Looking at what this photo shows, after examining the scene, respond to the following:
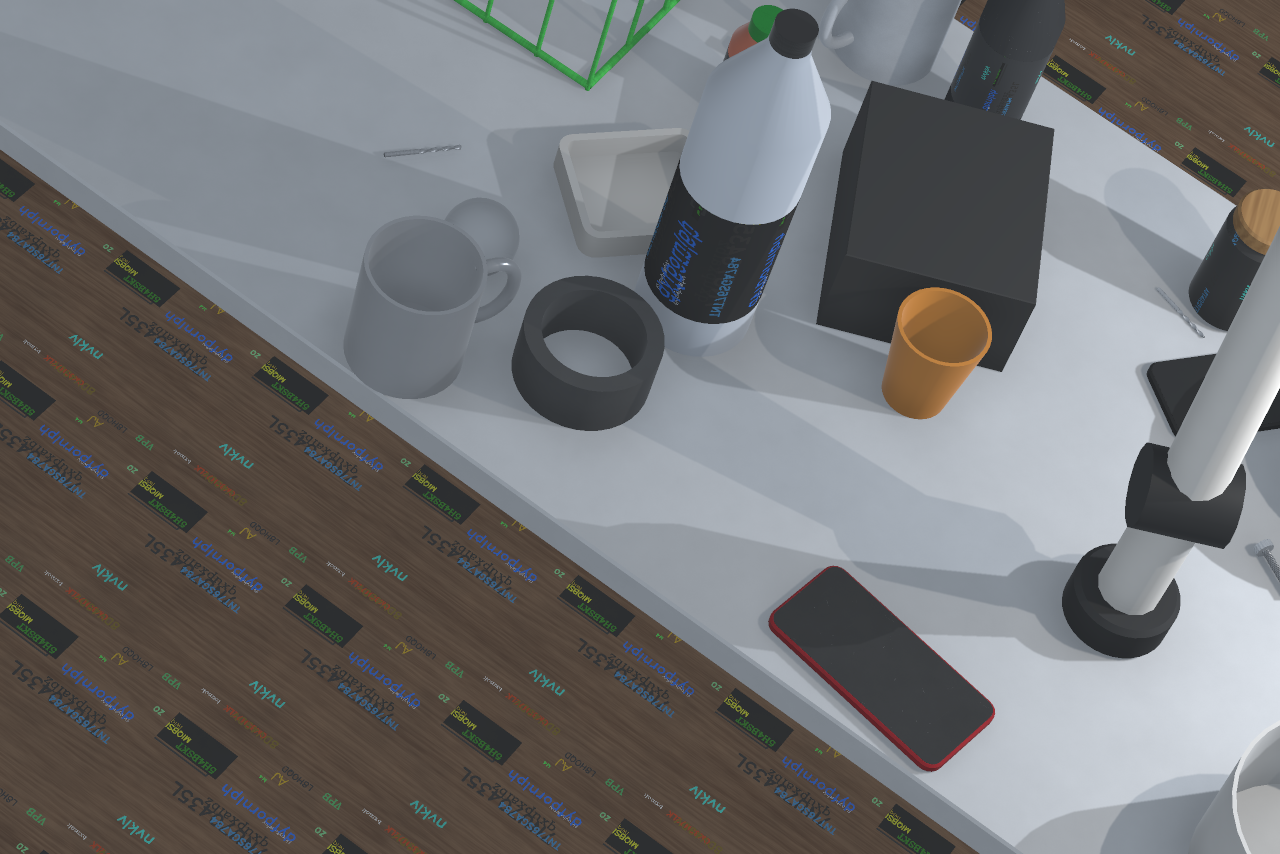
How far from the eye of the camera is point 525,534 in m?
3.191

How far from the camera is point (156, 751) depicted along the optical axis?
2979mm

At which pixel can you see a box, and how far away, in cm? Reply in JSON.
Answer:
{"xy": [936, 215], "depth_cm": 249.9}

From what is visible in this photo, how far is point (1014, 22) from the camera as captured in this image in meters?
2.541

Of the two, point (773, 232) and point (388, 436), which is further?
point (388, 436)

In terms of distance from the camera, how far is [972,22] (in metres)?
3.697

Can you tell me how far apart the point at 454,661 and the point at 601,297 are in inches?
28.76

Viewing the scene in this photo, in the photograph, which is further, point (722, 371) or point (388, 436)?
point (388, 436)

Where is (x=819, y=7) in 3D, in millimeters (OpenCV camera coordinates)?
(142, -331, 2714)

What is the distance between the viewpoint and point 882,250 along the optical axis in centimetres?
246.9

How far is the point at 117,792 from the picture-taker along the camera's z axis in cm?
294.8

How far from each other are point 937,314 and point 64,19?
0.679 m

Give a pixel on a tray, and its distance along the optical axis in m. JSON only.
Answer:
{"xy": [617, 186], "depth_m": 2.559}

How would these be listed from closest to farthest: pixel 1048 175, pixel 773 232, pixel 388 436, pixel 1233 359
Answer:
pixel 1233 359 → pixel 773 232 → pixel 1048 175 → pixel 388 436

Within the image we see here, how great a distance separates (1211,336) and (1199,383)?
0.185 ft

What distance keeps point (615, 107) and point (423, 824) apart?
72.3 centimetres

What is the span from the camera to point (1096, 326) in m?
2.584

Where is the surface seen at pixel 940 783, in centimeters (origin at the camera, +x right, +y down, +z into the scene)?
(20.3, 24.0, 232.1)

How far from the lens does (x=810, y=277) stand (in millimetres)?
2552
